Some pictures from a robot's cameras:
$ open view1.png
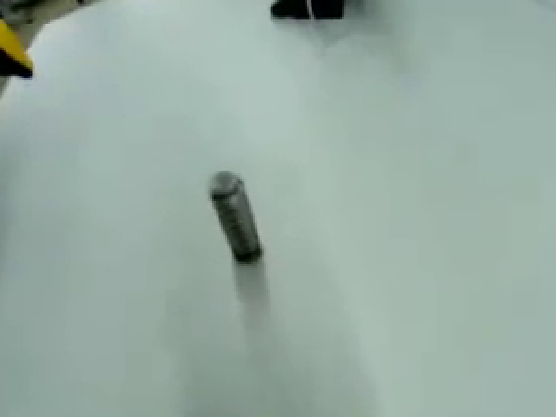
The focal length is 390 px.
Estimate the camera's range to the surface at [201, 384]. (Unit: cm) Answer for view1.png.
From the lens, the surface at [201, 384] is about 16.5 centimeters away.
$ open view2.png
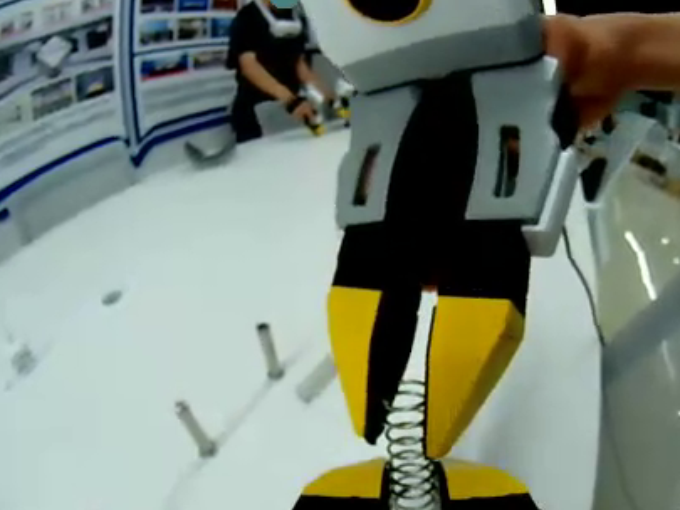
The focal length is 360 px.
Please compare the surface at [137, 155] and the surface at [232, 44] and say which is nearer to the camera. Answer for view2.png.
Comparing how far the surface at [137, 155] and the surface at [232, 44] are from the camera, the nearer is the surface at [232, 44].
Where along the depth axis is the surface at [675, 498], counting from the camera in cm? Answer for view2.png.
The depth of the surface at [675, 498] is 12.8 centimeters.
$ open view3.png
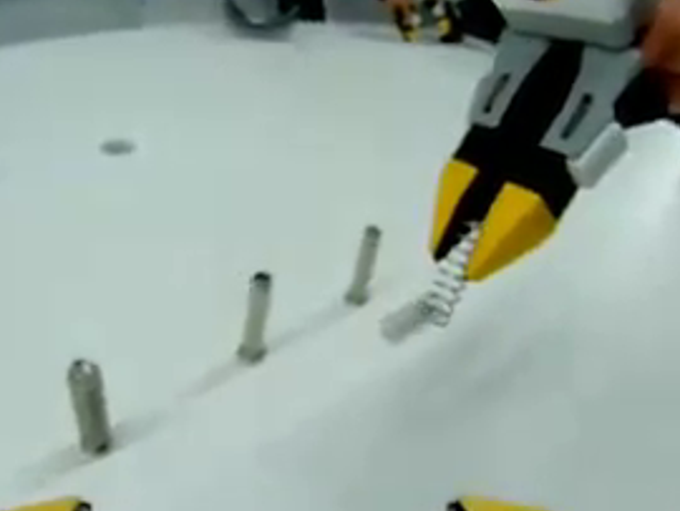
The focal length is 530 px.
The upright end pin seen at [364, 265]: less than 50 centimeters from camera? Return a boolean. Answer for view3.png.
true
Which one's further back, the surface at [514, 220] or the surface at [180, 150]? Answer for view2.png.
Comparing the surface at [180, 150] and the surface at [514, 220], the more distant object is the surface at [180, 150].
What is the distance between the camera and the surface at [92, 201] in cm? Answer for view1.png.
Seen from the camera, the surface at [92, 201] lies at a depth of 24.3 centimeters.
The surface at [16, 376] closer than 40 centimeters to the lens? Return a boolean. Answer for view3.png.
true
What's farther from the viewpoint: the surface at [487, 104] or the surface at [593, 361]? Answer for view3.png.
Depth comparison of the surface at [487, 104] and the surface at [593, 361]: the farther is the surface at [593, 361].
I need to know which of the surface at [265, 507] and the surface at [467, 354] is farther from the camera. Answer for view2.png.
Seen from the camera, of the surface at [265, 507] and the surface at [467, 354] the further one is the surface at [265, 507].
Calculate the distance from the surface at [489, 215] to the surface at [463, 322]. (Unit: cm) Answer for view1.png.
The actual distance between the surface at [489, 215] and the surface at [463, 322] is close to 6.9 centimeters.
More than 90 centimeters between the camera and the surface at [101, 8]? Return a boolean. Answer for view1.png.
false
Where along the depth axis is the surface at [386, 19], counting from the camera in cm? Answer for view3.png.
The surface at [386, 19] is at a depth of 164.8 centimeters.
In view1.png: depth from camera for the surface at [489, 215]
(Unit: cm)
The camera is separated from the surface at [489, 215] by 19.8 centimeters.
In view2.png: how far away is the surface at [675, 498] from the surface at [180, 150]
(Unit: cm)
Taking depth into account, the surface at [180, 150] and the surface at [675, 498] are 268.0 centimeters apart.
